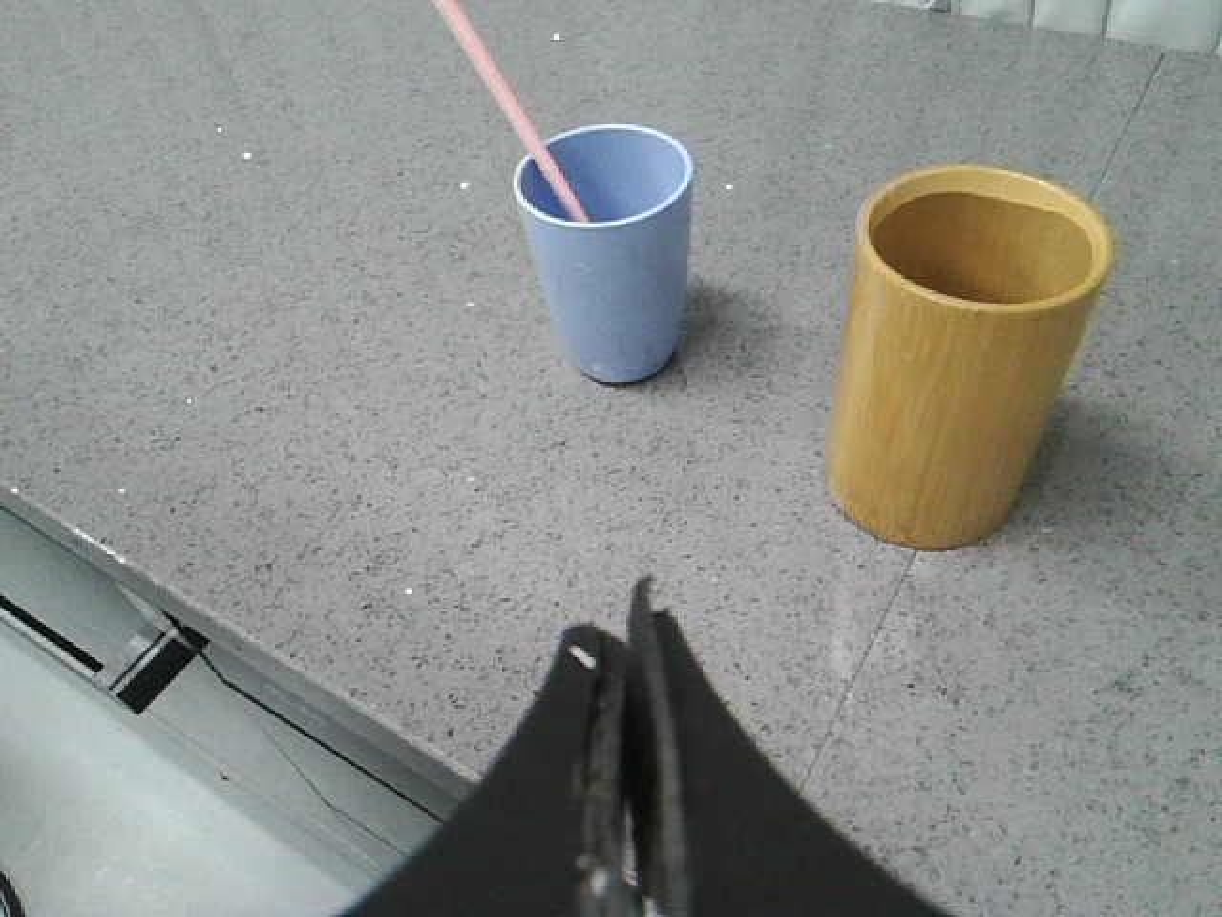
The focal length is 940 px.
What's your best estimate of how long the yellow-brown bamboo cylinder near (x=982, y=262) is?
14.7cm.

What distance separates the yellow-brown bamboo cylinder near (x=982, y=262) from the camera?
36.4cm.

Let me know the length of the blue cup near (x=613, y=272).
12.0cm.

